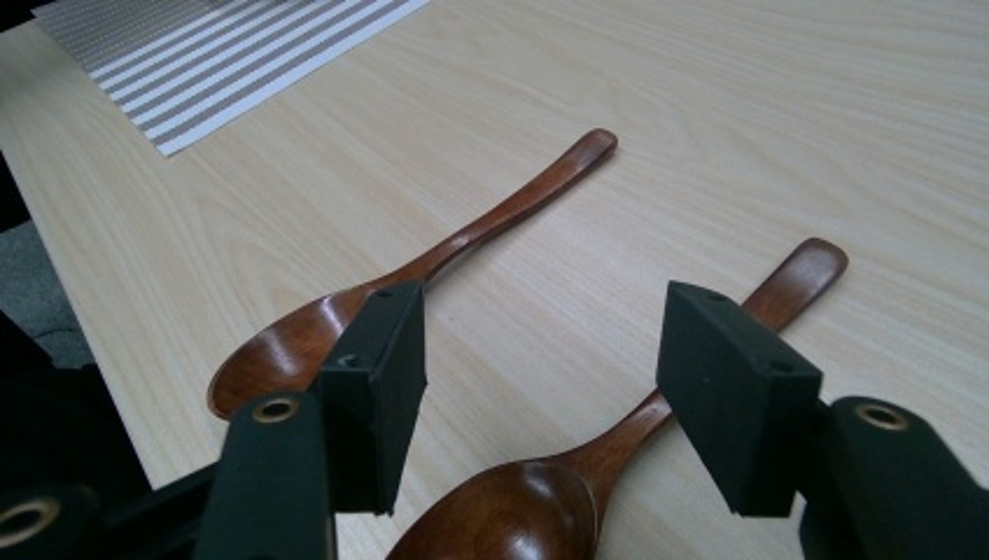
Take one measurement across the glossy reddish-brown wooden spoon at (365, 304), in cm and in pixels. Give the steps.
Real span: about 18.3 cm
Edge pixels: (210, 408), (614, 139)
Apparent span = sqrt((614 - 210)^2 + (408 - 139)^2) = 485 px
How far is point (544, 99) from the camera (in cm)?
25.4
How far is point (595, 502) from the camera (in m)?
0.132
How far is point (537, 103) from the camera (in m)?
0.253
